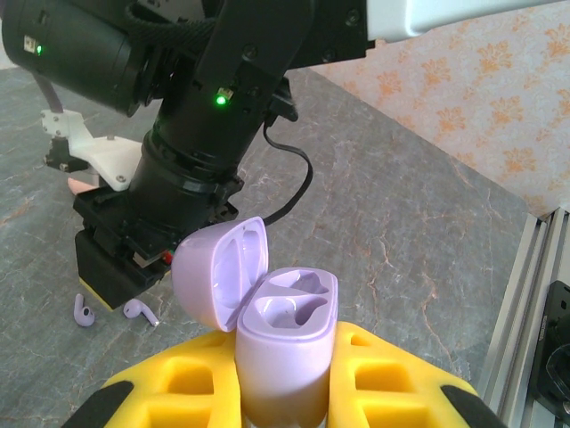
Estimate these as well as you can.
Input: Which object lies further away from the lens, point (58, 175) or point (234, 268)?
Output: Point (58, 175).
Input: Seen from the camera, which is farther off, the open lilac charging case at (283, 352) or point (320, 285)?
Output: Point (320, 285).
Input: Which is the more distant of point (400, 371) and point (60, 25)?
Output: Point (60, 25).
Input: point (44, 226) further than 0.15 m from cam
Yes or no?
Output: Yes.
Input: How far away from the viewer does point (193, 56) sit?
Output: 0.16 m.
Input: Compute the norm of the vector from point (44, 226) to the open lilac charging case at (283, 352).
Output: 0.37 m.
